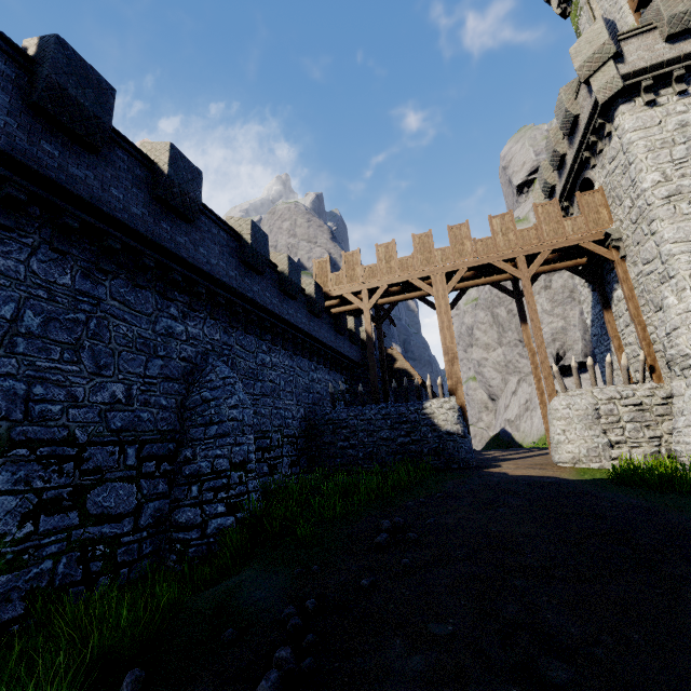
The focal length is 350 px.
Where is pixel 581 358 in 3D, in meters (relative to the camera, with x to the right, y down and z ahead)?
(26.44, 1.51, 38.72)

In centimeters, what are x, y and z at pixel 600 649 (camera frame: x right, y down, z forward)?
(293, 348, 396)

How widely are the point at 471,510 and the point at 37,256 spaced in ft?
38.0

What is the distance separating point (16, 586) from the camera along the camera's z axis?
6090mm

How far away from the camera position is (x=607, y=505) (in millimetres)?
8133

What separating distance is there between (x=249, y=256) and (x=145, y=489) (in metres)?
8.67

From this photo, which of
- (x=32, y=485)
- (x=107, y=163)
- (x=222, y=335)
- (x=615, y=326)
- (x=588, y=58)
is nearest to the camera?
(x=32, y=485)

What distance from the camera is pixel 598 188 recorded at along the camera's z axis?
53.8ft

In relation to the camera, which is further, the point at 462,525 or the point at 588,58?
the point at 588,58

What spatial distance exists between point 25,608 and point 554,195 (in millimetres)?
28038

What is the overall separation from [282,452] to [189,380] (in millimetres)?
6095

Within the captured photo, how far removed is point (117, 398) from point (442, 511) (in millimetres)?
8663

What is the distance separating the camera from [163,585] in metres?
5.95

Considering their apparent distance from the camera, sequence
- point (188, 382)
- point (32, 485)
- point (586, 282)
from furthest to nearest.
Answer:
point (586, 282), point (188, 382), point (32, 485)

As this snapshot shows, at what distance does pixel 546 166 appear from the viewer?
2127 cm

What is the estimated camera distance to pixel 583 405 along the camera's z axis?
46.1 ft

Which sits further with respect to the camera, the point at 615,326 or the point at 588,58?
the point at 615,326

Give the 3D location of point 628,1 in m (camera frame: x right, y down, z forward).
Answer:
(14.75, -17.90, 17.98)

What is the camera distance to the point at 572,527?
7211 mm

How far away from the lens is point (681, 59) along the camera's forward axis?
43.0 ft

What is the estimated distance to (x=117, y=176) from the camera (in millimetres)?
8766

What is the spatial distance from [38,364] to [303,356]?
39.7 feet
